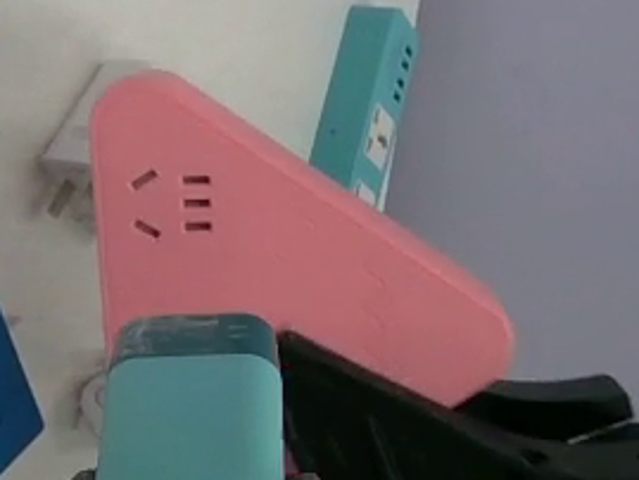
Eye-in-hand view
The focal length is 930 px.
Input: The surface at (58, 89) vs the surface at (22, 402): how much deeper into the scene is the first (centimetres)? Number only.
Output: 8.1
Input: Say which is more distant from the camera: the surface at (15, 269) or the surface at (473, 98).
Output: surface at (473, 98)
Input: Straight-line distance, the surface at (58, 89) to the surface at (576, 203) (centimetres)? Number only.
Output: 44.3
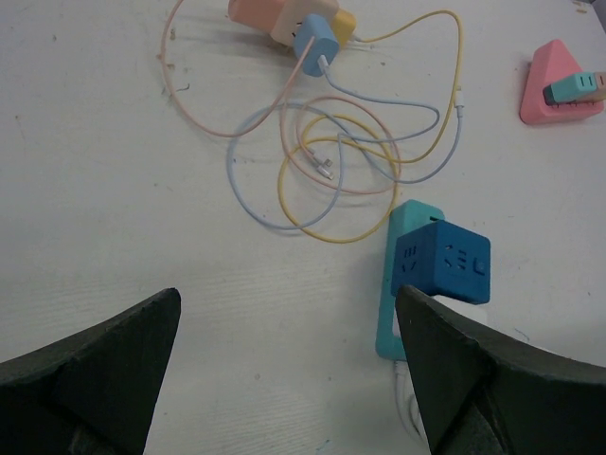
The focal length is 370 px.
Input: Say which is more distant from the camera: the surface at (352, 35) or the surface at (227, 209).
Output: surface at (352, 35)
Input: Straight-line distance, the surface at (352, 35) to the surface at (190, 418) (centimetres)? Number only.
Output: 45.2
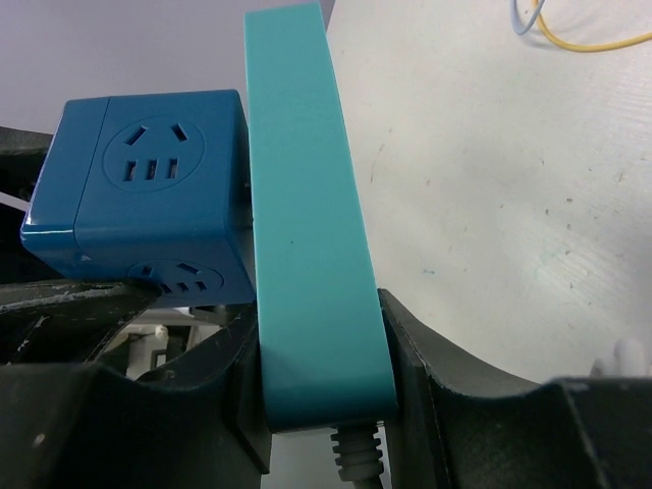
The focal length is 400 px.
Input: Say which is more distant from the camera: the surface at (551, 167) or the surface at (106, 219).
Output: surface at (551, 167)
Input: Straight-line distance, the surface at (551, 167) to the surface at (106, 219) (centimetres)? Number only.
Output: 23.7
